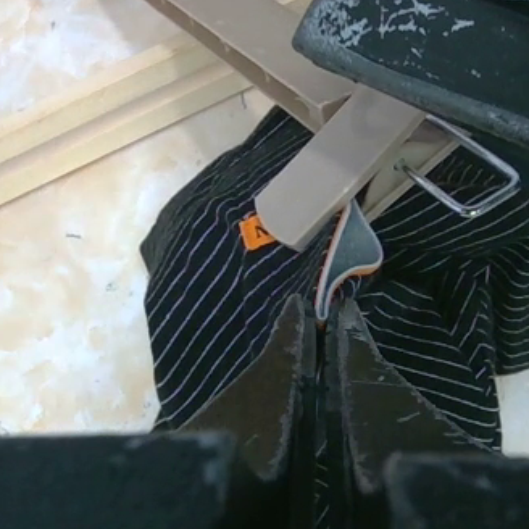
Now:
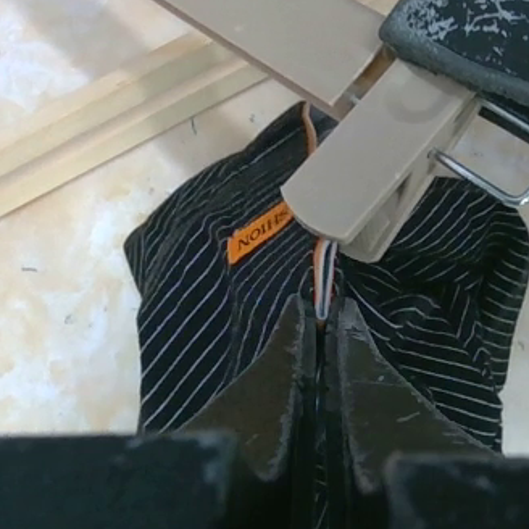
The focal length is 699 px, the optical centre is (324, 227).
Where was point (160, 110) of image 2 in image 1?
[216, 80]
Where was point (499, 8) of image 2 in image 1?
moved
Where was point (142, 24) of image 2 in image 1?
hidden
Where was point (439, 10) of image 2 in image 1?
moved
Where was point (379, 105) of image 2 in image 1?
moved
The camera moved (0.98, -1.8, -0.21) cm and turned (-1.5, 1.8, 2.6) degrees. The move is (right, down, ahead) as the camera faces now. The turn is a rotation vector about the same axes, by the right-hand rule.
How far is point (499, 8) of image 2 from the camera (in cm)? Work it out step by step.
In image 1: it moved, so can't triangulate
Depth ~ 15.2 cm
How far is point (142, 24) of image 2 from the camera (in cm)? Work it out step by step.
In image 1: hidden, so can't triangulate
Depth ~ 33.5 cm
